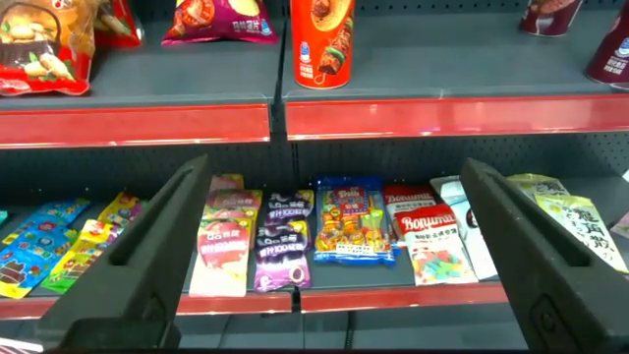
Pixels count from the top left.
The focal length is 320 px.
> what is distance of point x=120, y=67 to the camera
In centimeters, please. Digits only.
40.6
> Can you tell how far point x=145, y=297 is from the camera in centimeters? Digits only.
7.3
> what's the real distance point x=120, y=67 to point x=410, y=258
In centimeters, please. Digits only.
59.7
